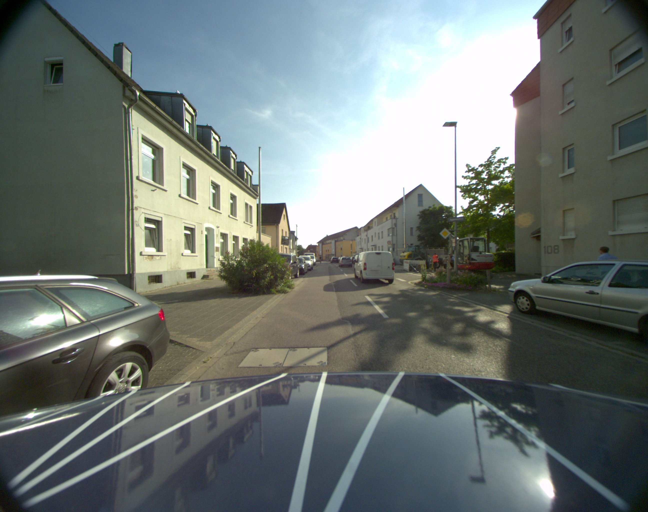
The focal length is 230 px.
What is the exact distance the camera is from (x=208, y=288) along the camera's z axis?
1118 centimetres

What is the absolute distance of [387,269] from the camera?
11.6 metres

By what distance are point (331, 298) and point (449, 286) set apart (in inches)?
213

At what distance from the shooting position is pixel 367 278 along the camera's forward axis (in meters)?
11.6

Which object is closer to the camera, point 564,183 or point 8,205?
point 8,205

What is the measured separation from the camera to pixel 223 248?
55.4ft

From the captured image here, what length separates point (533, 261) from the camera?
1535 centimetres

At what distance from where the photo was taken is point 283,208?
3591 cm

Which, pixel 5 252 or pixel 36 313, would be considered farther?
pixel 5 252

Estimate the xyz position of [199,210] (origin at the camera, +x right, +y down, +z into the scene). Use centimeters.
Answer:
(-736, -279, 1330)

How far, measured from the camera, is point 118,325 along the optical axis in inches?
92.1

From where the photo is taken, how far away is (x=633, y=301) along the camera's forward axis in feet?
14.1

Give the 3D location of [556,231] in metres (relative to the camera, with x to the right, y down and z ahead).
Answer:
(10.46, -1.24, 10.31)

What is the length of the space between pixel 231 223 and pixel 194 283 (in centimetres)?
620

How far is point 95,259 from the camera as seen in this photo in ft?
27.4

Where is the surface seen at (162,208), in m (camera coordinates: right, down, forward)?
(-7.46, -2.29, 10.43)

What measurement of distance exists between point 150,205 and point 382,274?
1096cm

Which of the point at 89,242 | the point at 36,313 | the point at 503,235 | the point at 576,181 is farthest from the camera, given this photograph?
the point at 503,235

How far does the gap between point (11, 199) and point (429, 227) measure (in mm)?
38367

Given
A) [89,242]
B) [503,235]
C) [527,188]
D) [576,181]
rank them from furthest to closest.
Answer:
[503,235] > [527,188] > [576,181] > [89,242]

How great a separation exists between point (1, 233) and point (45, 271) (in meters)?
2.22

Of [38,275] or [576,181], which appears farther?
[576,181]

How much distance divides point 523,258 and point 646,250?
912 cm
